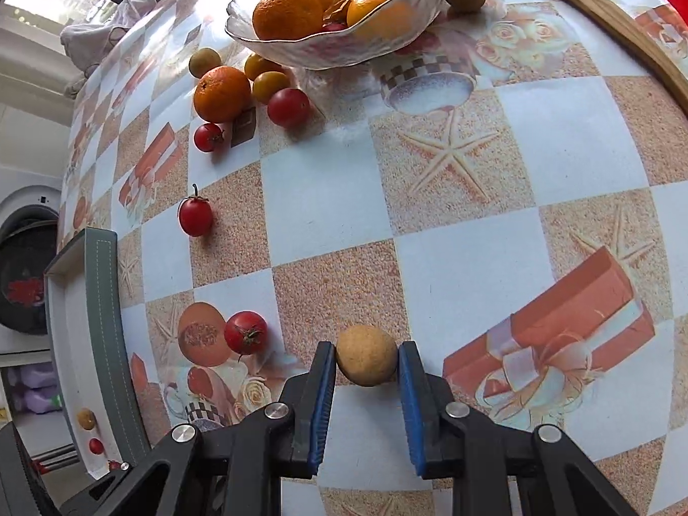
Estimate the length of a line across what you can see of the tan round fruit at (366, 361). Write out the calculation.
True size ≈ 2.4 cm
Edge pixels: (366, 325), (366, 387)
Size in the image = 387 − 325 = 62 px
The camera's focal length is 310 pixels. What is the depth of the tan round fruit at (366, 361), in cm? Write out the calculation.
Distance = focal length × true size / size in the image = 310 × 2.4 / 62 = 12.0 cm
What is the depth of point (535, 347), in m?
0.12
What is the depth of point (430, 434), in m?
0.07
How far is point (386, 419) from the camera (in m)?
0.14
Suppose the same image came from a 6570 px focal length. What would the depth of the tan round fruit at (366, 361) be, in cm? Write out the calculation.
Distance = focal length × true size / size in the image = 6570 × 2.4 / 62 = 254.3 cm
